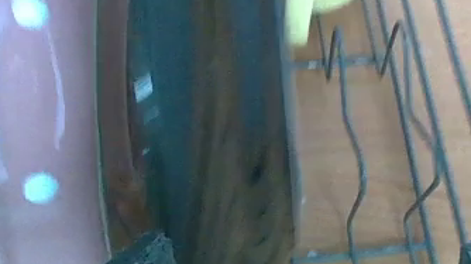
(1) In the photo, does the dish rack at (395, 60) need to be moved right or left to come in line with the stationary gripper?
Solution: left
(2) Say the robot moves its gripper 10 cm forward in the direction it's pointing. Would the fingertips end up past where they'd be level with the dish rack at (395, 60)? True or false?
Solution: false
